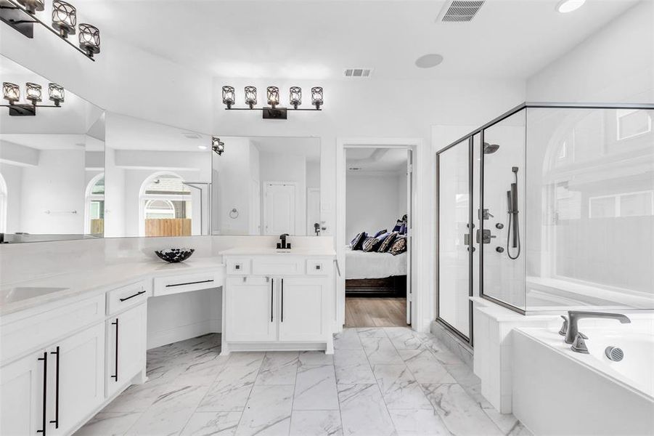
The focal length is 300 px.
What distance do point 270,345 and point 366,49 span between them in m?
2.77

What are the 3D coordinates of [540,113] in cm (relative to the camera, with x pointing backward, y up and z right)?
(-201, 71, 145)

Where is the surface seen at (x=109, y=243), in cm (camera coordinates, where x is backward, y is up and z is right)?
(-242, -21, -178)

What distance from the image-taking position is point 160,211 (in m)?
2.75

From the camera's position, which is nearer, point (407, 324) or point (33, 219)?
point (33, 219)

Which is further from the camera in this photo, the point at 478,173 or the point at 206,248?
the point at 206,248

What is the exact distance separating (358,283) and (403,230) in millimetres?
1390

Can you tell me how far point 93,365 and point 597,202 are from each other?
3.37 metres

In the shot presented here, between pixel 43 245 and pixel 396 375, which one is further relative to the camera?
pixel 396 375

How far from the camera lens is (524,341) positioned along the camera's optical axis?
173 cm

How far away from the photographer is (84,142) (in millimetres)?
2088

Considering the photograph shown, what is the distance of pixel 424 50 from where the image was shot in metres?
2.64

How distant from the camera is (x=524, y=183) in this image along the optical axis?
2.16 m

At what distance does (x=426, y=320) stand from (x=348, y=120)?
2.31m

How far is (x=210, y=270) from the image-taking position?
8.34 ft

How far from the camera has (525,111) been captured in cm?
194

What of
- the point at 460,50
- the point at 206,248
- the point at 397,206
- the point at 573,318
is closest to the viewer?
the point at 573,318

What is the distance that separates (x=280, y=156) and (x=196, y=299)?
1.74m

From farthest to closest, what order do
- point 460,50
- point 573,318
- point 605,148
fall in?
1. point 460,50
2. point 605,148
3. point 573,318

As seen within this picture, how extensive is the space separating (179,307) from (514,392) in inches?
113

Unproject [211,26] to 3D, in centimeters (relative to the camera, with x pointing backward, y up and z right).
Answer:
(-236, 153, -92)

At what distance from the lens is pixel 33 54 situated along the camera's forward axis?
181cm

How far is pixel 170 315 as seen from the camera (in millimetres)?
2904
